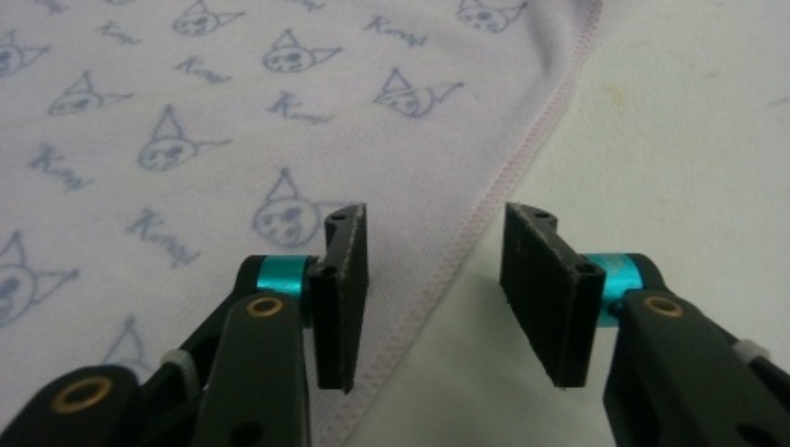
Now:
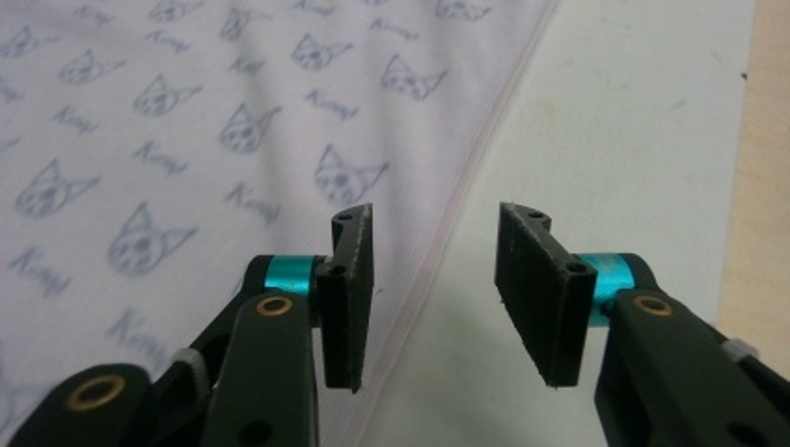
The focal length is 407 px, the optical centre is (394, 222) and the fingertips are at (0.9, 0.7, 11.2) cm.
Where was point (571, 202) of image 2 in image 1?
[637, 206]
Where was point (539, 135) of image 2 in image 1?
[603, 125]
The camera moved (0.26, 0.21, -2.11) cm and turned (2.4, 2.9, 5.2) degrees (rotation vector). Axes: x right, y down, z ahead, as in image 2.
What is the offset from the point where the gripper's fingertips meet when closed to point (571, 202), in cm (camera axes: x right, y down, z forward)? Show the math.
Same point in image 1: (637, 206)
Lens distortion: small
With the camera's turn undone = (637, 206) rotated by (-2.4, -2.9, -5.2) degrees = (608, 203)
Disparity in x = 608 - 571 = 37 px
Pixels from centre = 608 - 394 = 214 px
Depth = (focal length * move right - pixels from centre * move ahead) / disparity = (407 * 0.26 - 214 * (-2.11)) / 37 = (105.82 - (-451.54)) / 37 = 557.36 / 37 = 15.1 cm
Right of the camera = (x - centre x) * depth / focal length = (571 - 394) * 15.1 / 407 = 6.6 cm
Down from the camera = (y - centre y) * depth / focal length = (202 - 222) * 15.1 / 407 = -0.7 cm
From the fingertips = (right, down, depth) - fingertips = (6.6, -0.7, 15.1) - (0.9, 0.7, 11.2) = (5.7, -1.4, 3.9) cm
If I closed now, would that point be between the fingertips? no
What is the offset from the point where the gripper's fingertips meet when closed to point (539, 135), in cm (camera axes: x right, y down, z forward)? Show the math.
Same point in image 1: (603, 125)
Lens distortion: small
With the camera's turn undone = (603, 125) rotated by (-2.4, -2.9, -5.2) degrees = (567, 128)
Disparity in x = 567 - 539 = 28 px
Pixels from centre = 567 - 394 = 173 px
Depth = (focal length * move right - pixels from centre * move ahead) / disparity = (407 * 0.26 - 173 * (-2.11)) / 28 = (105.82 - (-365.03)) / 28 = 470.85 / 28 = 16.8 cm
Right of the camera = (x - centre x) * depth / focal length = (539 - 394) * 16.8 / 407 = 6.0 cm
Down from the camera = (y - centre y) * depth / focal length = (135 - 222) * 16.8 / 407 = -3.6 cm
From the fingertips = (right, down, depth) - fingertips = (6.0, -3.6, 16.8) - (0.9, 0.7, 11.2) = (5.1, -4.3, 5.6) cm
If I closed now, would that point be between the fingertips? no
